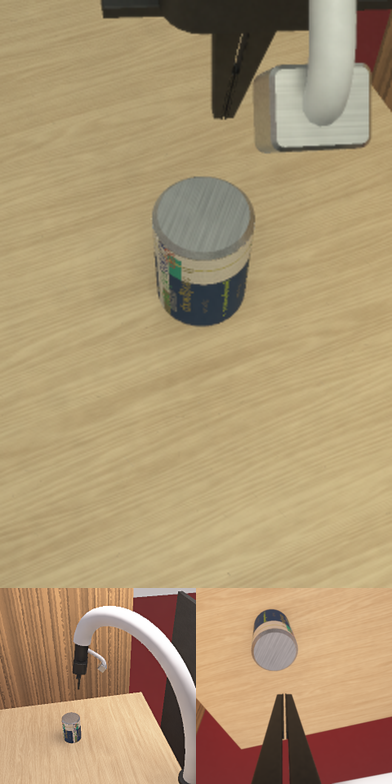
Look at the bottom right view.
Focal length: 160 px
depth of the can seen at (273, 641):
228 mm
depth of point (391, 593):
321 mm
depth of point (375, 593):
316 mm
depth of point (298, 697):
471 mm
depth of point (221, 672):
372 mm
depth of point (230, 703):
446 mm
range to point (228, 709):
459 mm
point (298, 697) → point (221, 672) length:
227 mm
